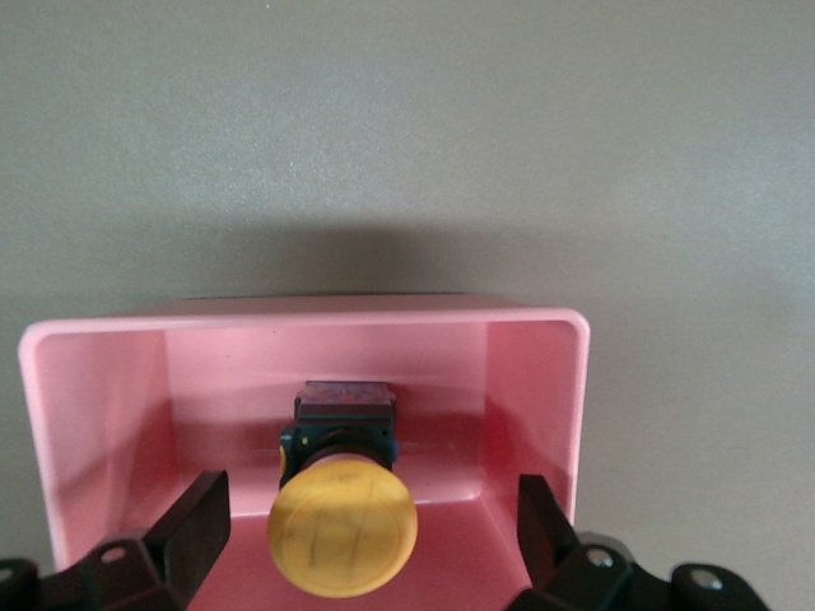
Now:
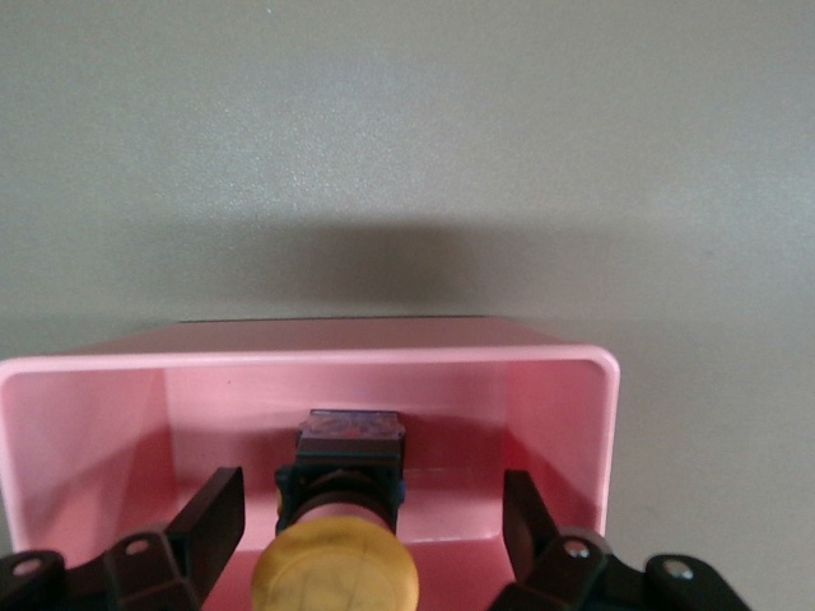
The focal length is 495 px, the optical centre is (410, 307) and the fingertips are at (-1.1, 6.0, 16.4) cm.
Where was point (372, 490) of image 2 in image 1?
[369, 445]
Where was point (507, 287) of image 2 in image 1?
[486, 266]
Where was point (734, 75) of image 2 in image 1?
[686, 77]
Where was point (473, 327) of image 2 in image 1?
[455, 298]
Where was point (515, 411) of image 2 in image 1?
[494, 378]
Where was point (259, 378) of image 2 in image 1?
[256, 350]
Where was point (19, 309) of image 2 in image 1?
[21, 287]
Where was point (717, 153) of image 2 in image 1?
[672, 147]
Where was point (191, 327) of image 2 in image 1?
[192, 301]
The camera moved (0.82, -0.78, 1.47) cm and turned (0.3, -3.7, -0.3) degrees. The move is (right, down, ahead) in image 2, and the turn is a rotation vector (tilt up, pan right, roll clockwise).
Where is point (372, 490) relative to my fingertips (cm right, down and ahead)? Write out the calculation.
In image 1: (369, 445)
Lens distortion: small
With the camera's turn undone = (369, 445) rotated by (-0.3, 3.7, 0.3) degrees = (400, 447)
Parallax in y = 447 − 490 = -43 px
Pixels from centre = 447 − 307 = 140 px
Depth = (focal length × move down − pixels from centre × move ahead) ÷ parallax = (495 × (-0.78) − 140 × 1.47) ÷ (-43) = (-386.1 − 205.8) ÷ (-43) = -591.9 ÷ (-43) = 13.8 cm
Right of the camera = (x − centre x) × depth ÷ focal length = (372 − 410) × 13.8 ÷ 495 = -1.1 cm
Down from the camera = (y − centre y) × depth ÷ focal length = (490 − 307) × 13.8 ÷ 495 = 5.1 cm
Offset = (right, down, depth) − fingertips = (-1.1, 5.1, 13.8) − (-1.1, 6.0, 16.4) = (0.0, -0.9, -2.6) cm
Would the fingertips close on that exact spot? maybe
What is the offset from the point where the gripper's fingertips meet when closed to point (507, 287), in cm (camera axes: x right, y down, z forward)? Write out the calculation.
In image 1: (486, 266)
Lens distortion: small
With the camera's turn undone = (486, 266) rotated by (-0.3, 3.7, 0.3) degrees = (519, 269)
Parallax in y = 269 − 287 = -18 px
Pixels from centre = 269 − 307 = -38 px
Depth = (focal length × move down − pixels from centre × move ahead) ÷ parallax = (495 × (-0.78) − (-38) × 1.47) ÷ (-18) = (-386.1 − (-55.86)) ÷ (-18) = -330.24 ÷ (-18) = 18.3 cm
Right of the camera = (x − centre x) × depth ÷ focal length = (507 − 410) × 18.3 ÷ 495 = 3.6 cm
Down from the camera = (y − centre y) × depth ÷ focal length = (287 − 307) × 18.3 ÷ 495 = -0.7 cm
Offset = (right, down, depth) − fingertips = (3.6, -0.7, 18.3) − (-1.1, 6.0, 16.4) = (4.7, -6.7, 1.9) cm
Would the fingertips close on that exact spot? no
